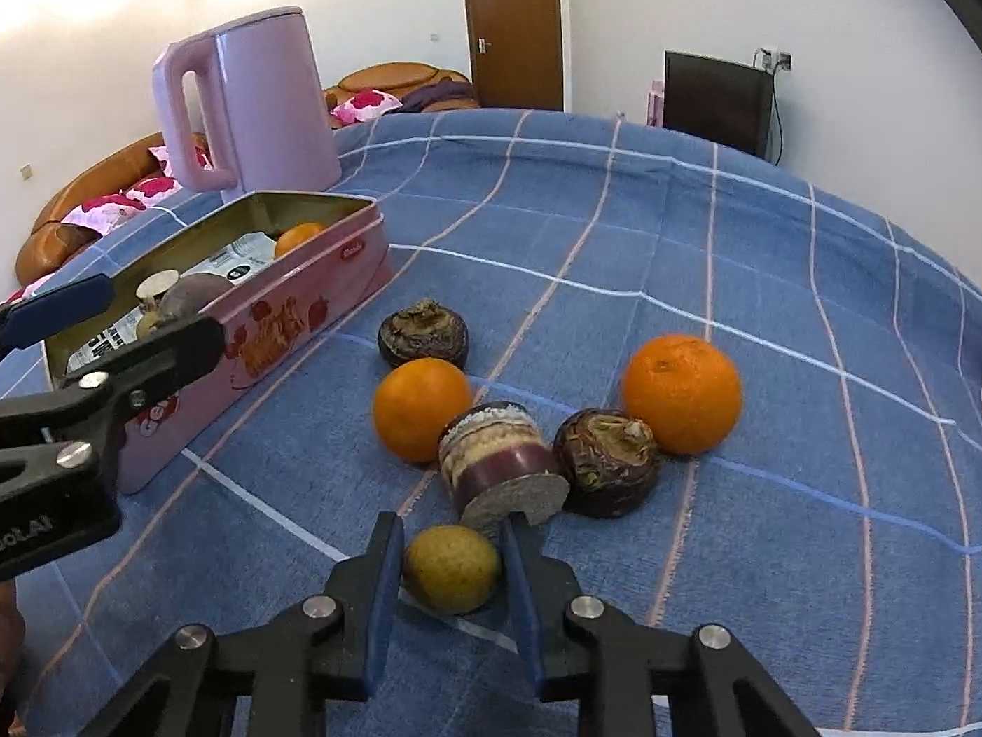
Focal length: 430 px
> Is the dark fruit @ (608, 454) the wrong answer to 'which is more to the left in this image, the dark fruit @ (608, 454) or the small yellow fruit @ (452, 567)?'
yes
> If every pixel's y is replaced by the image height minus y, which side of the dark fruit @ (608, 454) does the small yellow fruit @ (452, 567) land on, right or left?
left
